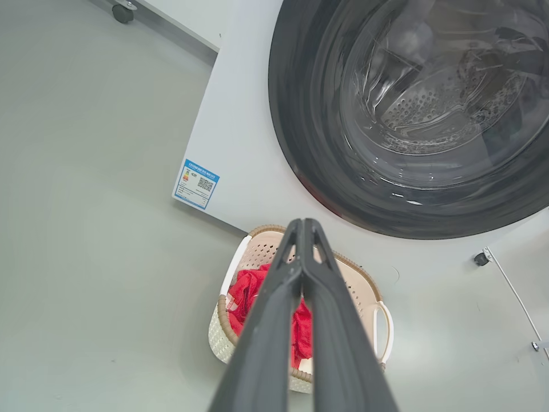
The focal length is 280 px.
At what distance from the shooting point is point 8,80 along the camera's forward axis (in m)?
0.630

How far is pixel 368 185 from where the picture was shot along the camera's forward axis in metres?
0.475

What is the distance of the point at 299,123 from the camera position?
439 mm

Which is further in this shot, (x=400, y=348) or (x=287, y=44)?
(x=400, y=348)

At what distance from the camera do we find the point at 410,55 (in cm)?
39.2

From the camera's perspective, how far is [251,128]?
482 mm

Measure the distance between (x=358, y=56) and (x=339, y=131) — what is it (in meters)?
0.109

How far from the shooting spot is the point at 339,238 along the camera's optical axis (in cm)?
59.1

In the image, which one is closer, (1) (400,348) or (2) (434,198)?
(2) (434,198)

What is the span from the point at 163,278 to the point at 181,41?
3.178 ft

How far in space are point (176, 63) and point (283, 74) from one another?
0.760 meters

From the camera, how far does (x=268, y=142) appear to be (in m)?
0.489

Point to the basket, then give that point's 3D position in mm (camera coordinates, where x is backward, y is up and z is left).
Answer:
[361, 289], at (-554, -171, -179)

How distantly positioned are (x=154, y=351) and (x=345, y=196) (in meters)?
0.404

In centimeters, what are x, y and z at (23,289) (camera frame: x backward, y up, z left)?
(-42.0, -12.3, 36.7)

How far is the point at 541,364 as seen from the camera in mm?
982

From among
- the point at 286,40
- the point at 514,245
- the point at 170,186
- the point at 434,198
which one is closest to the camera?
the point at 286,40

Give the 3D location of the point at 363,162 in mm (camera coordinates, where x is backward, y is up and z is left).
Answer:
(-468, 73, -151)
